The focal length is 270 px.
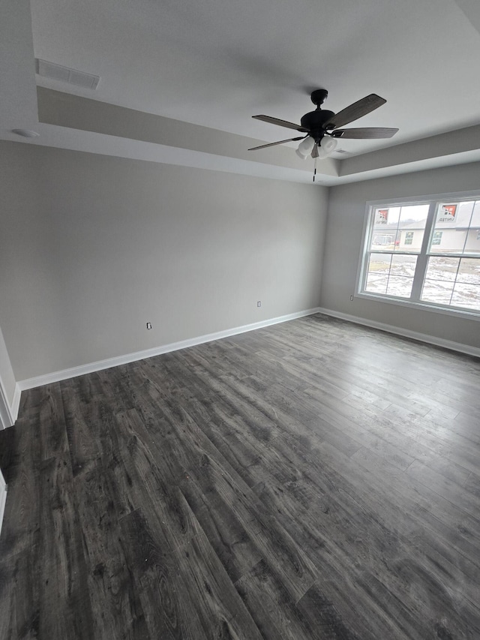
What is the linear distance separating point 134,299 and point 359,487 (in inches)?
126

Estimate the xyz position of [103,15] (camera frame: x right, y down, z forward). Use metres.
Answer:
(-0.78, -1.75, 1.55)

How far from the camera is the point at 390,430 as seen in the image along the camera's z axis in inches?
95.5

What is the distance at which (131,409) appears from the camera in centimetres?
271

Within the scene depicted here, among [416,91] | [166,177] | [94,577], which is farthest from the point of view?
[166,177]

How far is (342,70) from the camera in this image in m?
2.07

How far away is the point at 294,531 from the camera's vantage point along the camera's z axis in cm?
158

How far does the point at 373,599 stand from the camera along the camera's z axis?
1281 mm

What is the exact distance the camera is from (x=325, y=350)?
410cm

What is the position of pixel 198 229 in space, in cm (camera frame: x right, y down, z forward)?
(-61, -132, 395)

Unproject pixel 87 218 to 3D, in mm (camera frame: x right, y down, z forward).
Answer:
(-1758, -1166, 3102)

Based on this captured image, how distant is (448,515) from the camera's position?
1.68 meters

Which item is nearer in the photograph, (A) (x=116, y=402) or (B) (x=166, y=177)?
(A) (x=116, y=402)

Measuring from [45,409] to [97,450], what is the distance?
3.21 ft

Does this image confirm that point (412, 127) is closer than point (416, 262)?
Yes

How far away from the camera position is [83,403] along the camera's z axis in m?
2.82

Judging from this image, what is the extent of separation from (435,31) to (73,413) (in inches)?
160

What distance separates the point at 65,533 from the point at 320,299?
18.6 ft

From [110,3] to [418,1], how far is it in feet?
5.48

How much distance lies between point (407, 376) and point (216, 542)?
296 cm

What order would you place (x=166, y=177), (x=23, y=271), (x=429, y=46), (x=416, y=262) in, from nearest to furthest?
(x=429, y=46) < (x=23, y=271) < (x=166, y=177) < (x=416, y=262)

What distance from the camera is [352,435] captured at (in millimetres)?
2352

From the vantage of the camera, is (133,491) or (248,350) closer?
(133,491)
